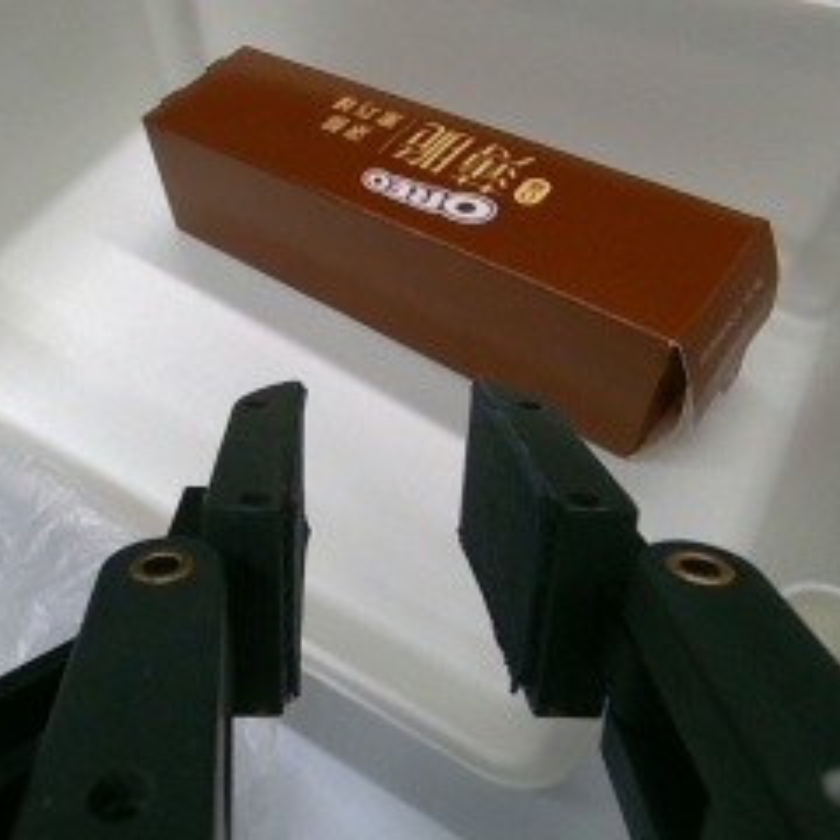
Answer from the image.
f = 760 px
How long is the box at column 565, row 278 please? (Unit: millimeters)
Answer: 192 mm, roughly.
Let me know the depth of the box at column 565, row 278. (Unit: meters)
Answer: Approximately 0.189 m.
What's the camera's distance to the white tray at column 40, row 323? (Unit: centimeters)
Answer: Close to 26.9 cm.
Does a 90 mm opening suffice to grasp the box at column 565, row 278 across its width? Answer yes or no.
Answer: yes
